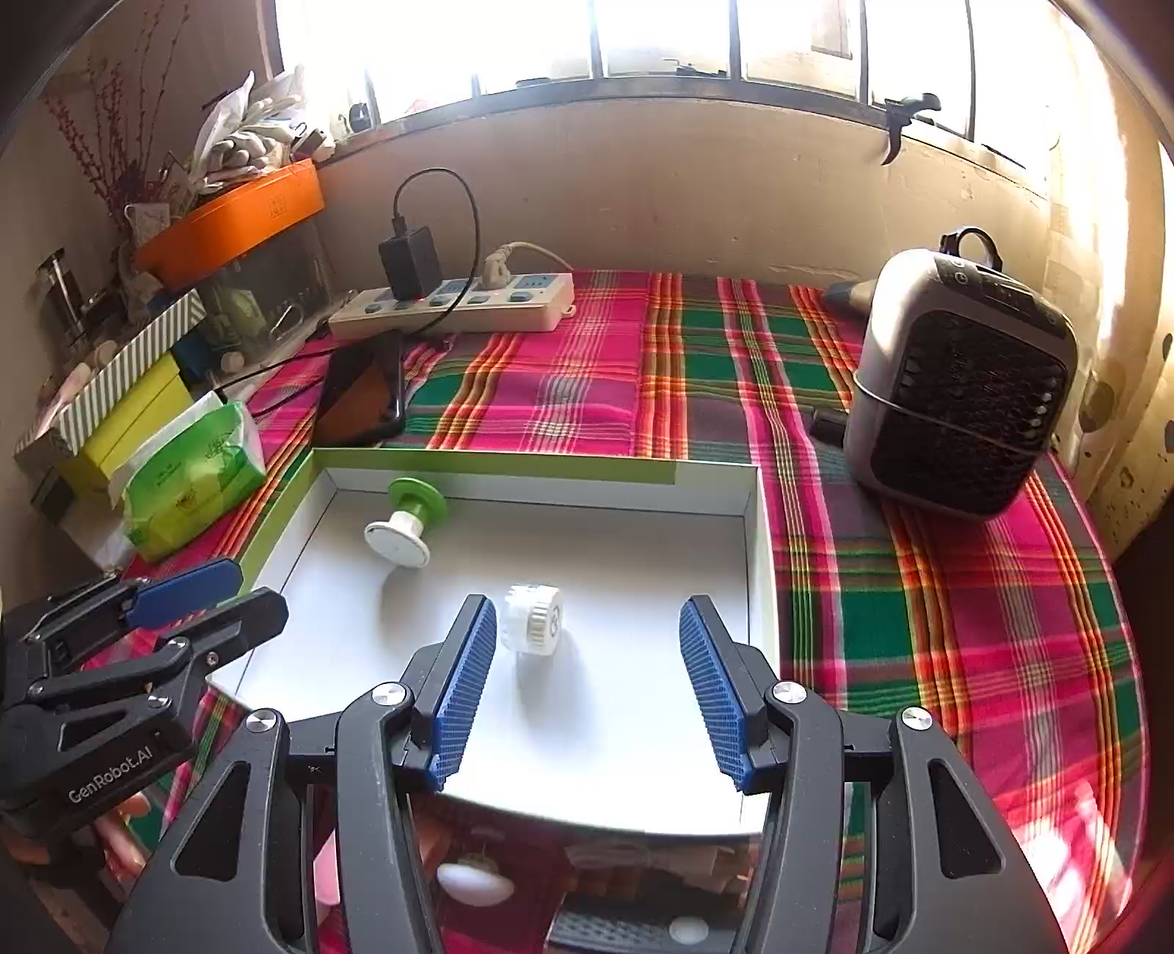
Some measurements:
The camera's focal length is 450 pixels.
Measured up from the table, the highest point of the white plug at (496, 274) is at 0.050 meters.
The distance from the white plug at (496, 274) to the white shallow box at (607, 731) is 0.372 meters.
